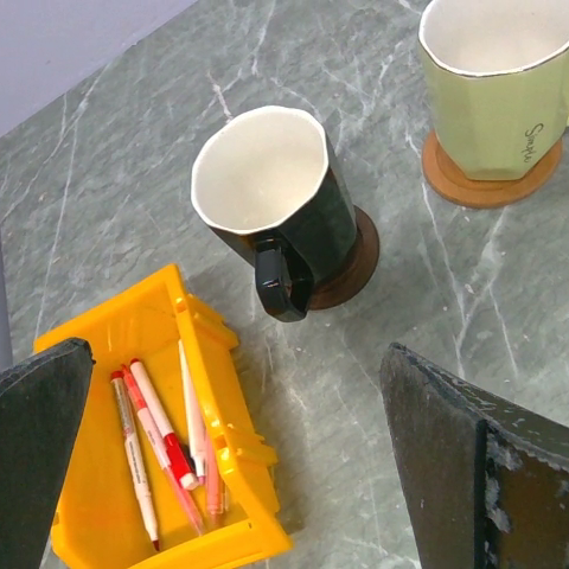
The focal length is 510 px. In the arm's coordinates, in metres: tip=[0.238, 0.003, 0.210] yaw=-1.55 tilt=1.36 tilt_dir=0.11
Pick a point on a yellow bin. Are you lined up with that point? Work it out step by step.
Yellow bin: at (134, 326)
Spot straight below the gripper: (374, 449)
Offset right in the image ≈ -0.152 m
Offset up in the image ≈ 0.086 m
Image right, in the arm's axes = (cos(yaw), sin(yaw)) = (cos(-1.55), sin(-1.55)) = (0.021, -1.000)
Image up, in the arm's axes = (-sin(yaw), cos(yaw)) = (1.000, 0.021)
Move = offset right × image right + offset up × image up = -0.152 × (0.021, -1.000) + 0.086 × (1.000, 0.021) = (0.083, 0.154) m
Target = tip + move = (0.238, 0.003) + (0.083, 0.154) = (0.321, 0.157) m
Length of the move = √(0.083² + 0.154²) = 0.175 m
Lined up (within 0.02 m)? 0.175 ≥ 0.02, so no
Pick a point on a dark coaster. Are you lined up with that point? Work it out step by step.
Dark coaster: at (347, 283)
Spot straight below the gripper: (374, 449)
Offset right in the image ≈ -0.005 m
Offset up in the image ≈ 0.108 m
Image right, in the arm's axes = (cos(yaw), sin(yaw)) = (cos(-1.55), sin(-1.55)) = (0.021, -1.000)
Image up, in the arm's axes = (-sin(yaw), cos(yaw)) = (1.000, 0.021)
Move = offset right × image right + offset up × image up = -0.005 × (0.021, -1.000) + 0.108 × (1.000, 0.021) = (0.108, 0.007) m
Target = tip + move = (0.238, 0.003) + (0.108, 0.007) = (0.346, 0.010) m
Length of the move = √(0.108² + 0.007²) = 0.108 m
Lined up (within 0.02 m)? 0.108 ≥ 0.02, so no
